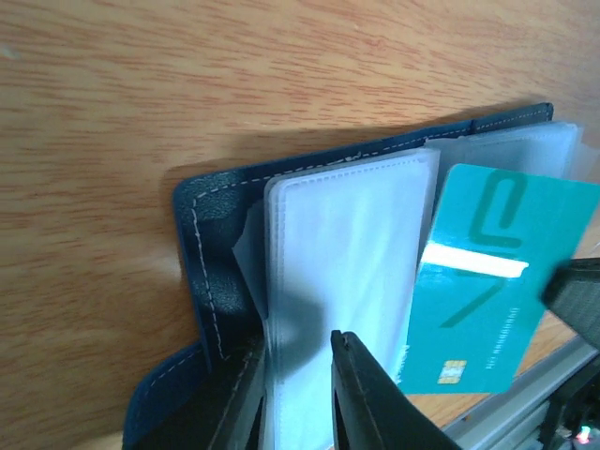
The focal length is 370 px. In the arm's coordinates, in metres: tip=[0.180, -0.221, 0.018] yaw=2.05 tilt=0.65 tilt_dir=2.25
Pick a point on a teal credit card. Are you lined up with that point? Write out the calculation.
Teal credit card: at (507, 225)
Where the gripper would land if it went straight down: (298, 351)
Offset right in the picture ~ 0.067 m
Offset up in the picture ~ 0.026 m
Picture right, in the arm's axes = (cos(yaw), sin(yaw)) = (cos(2.05), sin(2.05)) = (-0.461, 0.887)
Picture up, in the arm's axes = (-sin(yaw), cos(yaw)) = (-0.887, -0.461)
Move = offset right * picture right + offset up * picture up = 0.067 * (-0.461, 0.887) + 0.026 * (-0.887, -0.461) = (-0.054, 0.047) m
Goal = tip + move = (0.180, -0.221) + (-0.054, 0.047) = (0.126, -0.174) m
Length of the move = sqrt((-0.054)**2 + 0.047**2) = 0.072 m
Lined up (within 0.02 m)? 0.072 >= 0.02, so no
